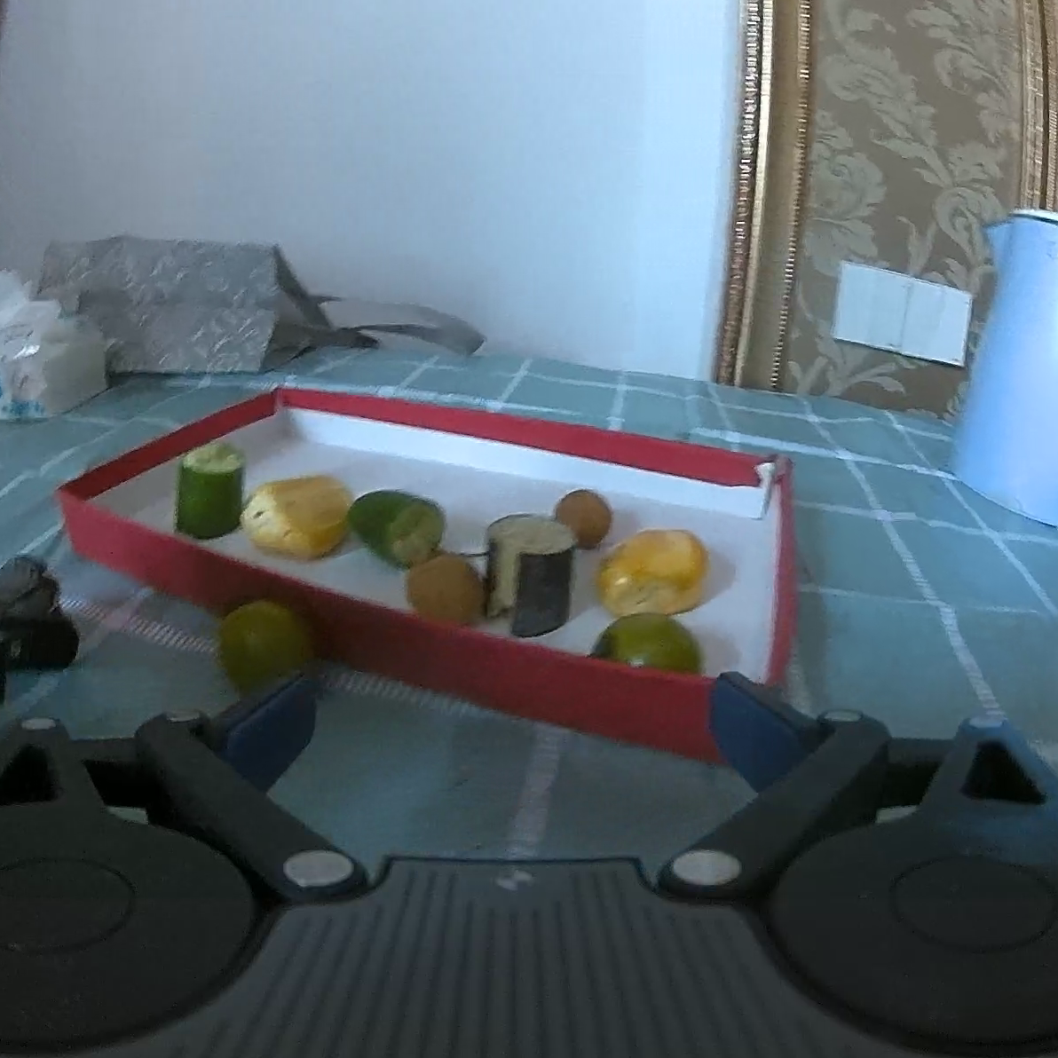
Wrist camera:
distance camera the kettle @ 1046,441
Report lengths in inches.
14.7 inches.
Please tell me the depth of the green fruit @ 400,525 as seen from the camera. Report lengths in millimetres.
276 millimetres.
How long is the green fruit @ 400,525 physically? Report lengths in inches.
1.7 inches.
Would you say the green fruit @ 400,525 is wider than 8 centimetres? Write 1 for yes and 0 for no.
0
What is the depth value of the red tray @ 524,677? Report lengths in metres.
0.198 metres.
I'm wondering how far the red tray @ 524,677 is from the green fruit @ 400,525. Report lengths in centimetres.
10.3 centimetres.
